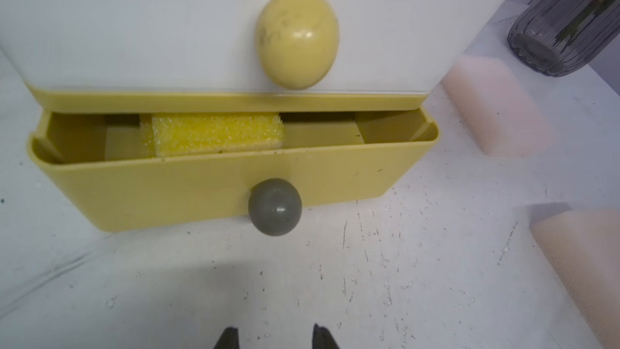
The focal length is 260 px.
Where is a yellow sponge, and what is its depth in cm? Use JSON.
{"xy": [172, 133], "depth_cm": 13.0}
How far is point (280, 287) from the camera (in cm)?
15.7
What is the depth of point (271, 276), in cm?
15.9
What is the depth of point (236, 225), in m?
0.170
